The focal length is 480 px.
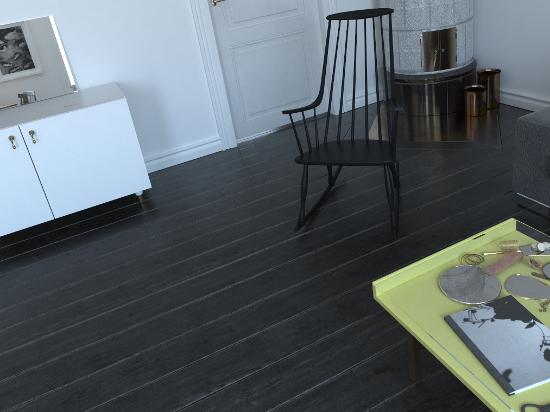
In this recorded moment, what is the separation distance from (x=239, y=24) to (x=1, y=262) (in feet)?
7.42

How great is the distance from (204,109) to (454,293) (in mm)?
8718

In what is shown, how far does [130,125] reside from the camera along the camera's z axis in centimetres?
289

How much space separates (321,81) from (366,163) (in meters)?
0.66

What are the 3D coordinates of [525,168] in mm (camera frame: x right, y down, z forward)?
(1224, -182, 2333)

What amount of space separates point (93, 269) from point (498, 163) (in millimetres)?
2427

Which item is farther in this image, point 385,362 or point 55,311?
point 55,311

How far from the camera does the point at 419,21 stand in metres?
3.41

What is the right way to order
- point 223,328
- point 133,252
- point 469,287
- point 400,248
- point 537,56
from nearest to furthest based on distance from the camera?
1. point 223,328
2. point 400,248
3. point 133,252
4. point 537,56
5. point 469,287

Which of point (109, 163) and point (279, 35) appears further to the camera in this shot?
point (279, 35)

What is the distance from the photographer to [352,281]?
7.17 ft

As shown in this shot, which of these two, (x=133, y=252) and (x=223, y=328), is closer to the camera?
(x=223, y=328)

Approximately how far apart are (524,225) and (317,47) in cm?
961

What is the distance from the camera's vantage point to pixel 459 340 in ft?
33.5

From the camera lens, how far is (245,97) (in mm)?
3781

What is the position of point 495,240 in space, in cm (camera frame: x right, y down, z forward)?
(503, 77, 1106)

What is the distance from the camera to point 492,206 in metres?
2.52

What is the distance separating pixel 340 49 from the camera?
3.85 metres

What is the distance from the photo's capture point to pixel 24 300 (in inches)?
96.9

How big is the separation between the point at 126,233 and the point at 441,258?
937 centimetres

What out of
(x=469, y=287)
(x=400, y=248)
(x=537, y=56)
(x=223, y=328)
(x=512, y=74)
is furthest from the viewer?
(x=469, y=287)

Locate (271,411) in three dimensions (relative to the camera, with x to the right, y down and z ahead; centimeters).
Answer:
(-1, 68, 169)

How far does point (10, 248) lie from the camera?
2.95m
